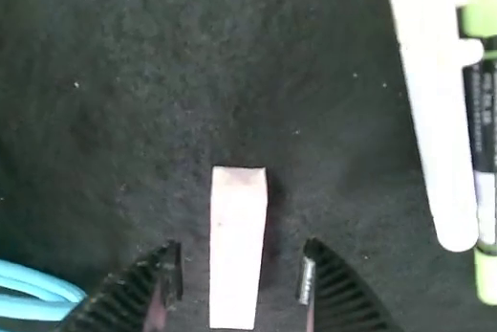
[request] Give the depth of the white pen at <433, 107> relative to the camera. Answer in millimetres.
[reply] 108
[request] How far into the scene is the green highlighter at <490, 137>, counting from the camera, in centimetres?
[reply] 11
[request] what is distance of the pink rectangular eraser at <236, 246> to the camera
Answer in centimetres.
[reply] 13
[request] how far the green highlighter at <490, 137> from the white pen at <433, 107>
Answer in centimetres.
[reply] 2
